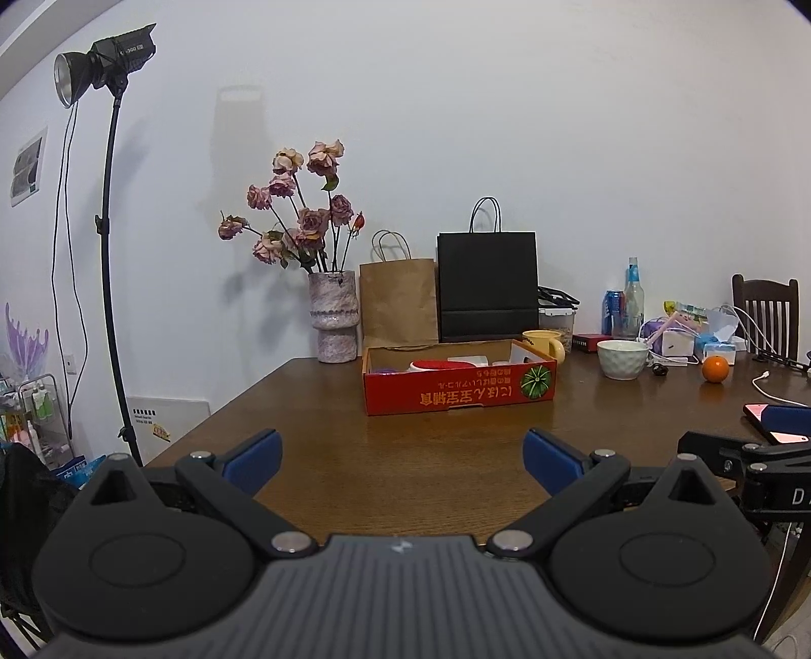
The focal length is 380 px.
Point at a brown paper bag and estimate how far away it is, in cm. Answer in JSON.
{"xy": [398, 304], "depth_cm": 99.6}
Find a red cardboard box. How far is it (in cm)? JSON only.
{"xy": [459, 393], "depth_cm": 60.0}
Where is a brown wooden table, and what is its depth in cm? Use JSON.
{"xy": [406, 456], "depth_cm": 45.2}
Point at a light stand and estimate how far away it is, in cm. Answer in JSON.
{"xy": [106, 254], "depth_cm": 74.6}
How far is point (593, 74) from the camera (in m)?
0.891
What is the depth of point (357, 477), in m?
0.408
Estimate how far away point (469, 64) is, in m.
0.921
